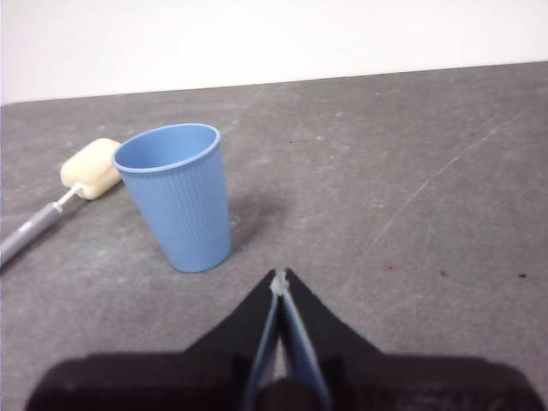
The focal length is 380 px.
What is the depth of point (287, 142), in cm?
52.1
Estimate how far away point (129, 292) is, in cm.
32.0
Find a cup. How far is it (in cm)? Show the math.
Location: (187, 217)
Opposite edges: (163, 127), (181, 270)
Size in the image = √((181 − 163)² + (270 − 127)²) = 144 px
Actual size ≈ 12.1 cm
Distance from the camera = focal length × actual size / size in the image = 380 × 12.1 / 144 = 31.9 cm
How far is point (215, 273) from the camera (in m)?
0.324
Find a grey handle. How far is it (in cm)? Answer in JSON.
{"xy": [52, 211], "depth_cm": 42.0}
